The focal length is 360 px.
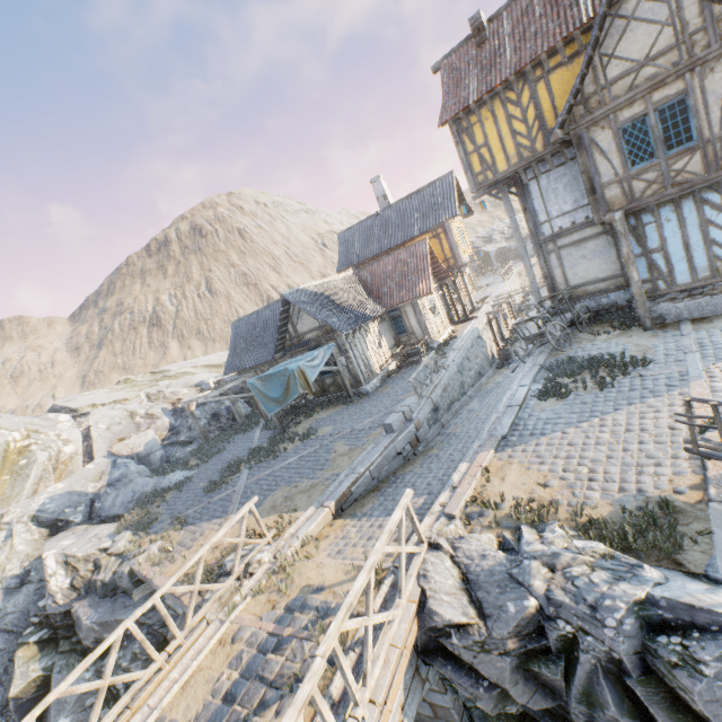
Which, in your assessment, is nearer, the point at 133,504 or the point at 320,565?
the point at 320,565

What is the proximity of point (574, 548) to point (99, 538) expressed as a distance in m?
15.5

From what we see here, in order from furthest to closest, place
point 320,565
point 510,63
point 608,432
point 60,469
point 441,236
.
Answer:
point 441,236 > point 60,469 > point 510,63 > point 608,432 > point 320,565

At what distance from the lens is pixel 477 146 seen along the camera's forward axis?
14891 mm

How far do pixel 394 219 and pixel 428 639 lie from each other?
84.8ft

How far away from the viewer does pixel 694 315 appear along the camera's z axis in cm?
1162

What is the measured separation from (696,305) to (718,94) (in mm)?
5749

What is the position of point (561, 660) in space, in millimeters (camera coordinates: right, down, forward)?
(2711, 4054, 4887)

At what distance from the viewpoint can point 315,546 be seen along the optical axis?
26.9 feet

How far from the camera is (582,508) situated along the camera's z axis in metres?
6.09

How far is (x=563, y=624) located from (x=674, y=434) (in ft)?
15.1

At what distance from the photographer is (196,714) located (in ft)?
17.8

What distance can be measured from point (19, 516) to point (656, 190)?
27.0 meters

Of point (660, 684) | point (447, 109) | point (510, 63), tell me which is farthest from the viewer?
point (447, 109)

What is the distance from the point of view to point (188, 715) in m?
5.47

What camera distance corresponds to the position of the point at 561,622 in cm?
491

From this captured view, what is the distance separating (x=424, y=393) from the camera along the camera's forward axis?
14.6m

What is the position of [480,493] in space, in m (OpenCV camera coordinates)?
(2.54, 2.83, 7.71)

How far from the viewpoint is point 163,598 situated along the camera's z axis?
1070cm

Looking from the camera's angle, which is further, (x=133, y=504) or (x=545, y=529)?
(x=133, y=504)

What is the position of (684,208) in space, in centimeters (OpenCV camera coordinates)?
(969, -459, 1083)

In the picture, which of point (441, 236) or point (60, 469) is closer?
point (60, 469)

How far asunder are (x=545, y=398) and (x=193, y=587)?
9.85m
